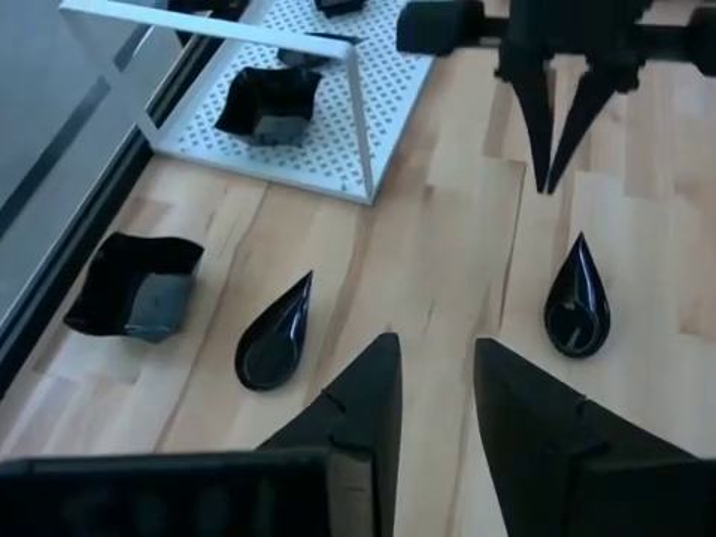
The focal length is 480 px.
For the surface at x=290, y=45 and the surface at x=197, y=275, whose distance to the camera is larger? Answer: The surface at x=197, y=275
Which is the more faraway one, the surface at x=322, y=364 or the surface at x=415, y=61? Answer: The surface at x=415, y=61
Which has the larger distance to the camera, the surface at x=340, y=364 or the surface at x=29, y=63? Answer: The surface at x=29, y=63
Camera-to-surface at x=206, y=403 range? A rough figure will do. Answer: 369 mm
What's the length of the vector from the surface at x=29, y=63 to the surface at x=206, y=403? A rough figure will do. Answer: 2247 mm
